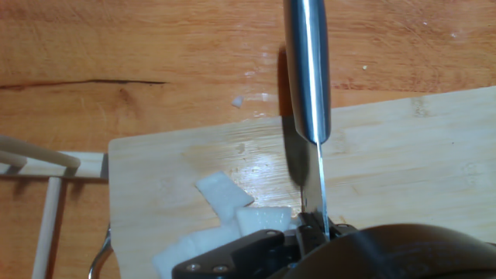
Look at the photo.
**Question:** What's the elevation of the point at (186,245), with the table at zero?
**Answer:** About 26 millimetres

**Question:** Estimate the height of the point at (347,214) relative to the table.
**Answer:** About 17 millimetres

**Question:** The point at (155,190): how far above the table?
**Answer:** About 18 millimetres

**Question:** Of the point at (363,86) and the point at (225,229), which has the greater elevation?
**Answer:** The point at (225,229)

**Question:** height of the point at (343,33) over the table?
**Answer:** About 0 millimetres

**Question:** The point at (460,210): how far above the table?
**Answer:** About 16 millimetres

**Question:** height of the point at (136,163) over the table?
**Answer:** About 18 millimetres

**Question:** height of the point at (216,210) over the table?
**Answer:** About 21 millimetres

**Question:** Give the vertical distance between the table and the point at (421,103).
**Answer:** About 18 millimetres

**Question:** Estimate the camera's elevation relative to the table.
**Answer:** About 275 millimetres

